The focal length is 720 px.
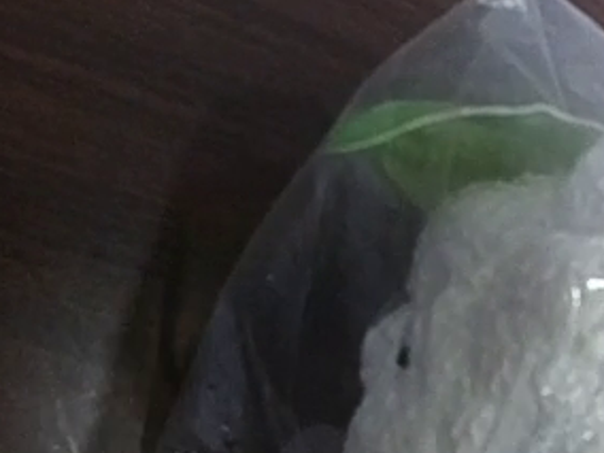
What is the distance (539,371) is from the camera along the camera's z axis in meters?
0.075

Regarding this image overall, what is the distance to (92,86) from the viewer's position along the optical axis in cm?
15.2

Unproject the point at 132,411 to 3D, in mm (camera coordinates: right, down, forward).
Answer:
(-34, 36, 137)

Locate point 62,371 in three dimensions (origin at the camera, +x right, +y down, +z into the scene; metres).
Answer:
(-0.047, 0.027, 0.132)

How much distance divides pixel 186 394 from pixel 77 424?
0.079ft

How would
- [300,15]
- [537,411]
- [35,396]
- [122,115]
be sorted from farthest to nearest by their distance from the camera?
1. [300,15]
2. [122,115]
3. [35,396]
4. [537,411]

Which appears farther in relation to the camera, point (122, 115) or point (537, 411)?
point (122, 115)

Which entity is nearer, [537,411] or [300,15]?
[537,411]

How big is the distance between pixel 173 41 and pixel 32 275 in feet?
0.214

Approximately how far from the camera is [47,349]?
0.132 meters

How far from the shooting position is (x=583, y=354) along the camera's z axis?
7.5 cm

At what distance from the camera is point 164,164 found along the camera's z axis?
15.6cm

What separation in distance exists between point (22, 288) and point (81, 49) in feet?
0.179

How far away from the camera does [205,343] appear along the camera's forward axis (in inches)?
5.91

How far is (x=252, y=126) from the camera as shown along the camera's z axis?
6.78 inches

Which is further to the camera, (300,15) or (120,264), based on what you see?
(300,15)

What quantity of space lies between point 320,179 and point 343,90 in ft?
0.102

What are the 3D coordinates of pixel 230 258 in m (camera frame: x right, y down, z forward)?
(-0.016, 0.007, 0.159)

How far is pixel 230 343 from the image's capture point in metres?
0.152

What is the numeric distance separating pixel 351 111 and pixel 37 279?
9.5 centimetres

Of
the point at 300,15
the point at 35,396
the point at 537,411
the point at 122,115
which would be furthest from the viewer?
the point at 300,15

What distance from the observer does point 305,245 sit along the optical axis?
0.164 meters

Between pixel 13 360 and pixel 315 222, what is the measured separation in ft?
0.247
